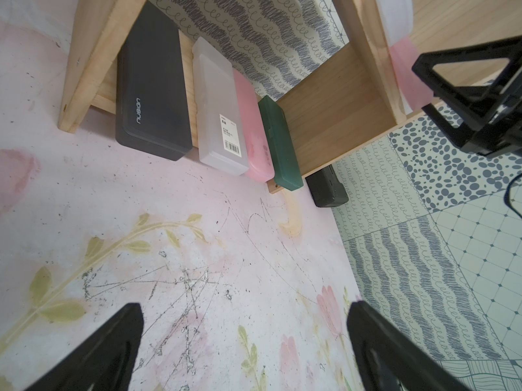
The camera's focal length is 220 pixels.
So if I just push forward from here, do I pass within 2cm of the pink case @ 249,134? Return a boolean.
true

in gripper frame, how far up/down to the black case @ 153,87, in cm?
7.4cm up

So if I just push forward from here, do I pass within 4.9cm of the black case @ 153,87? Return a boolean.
false

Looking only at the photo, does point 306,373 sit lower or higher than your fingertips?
lower

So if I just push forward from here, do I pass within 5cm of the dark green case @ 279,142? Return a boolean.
false

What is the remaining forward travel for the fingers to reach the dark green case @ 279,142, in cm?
36.5cm

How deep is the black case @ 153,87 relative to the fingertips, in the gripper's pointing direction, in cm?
18.3cm

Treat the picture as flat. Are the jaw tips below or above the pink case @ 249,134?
below

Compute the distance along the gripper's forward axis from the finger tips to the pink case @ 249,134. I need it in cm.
29.7cm

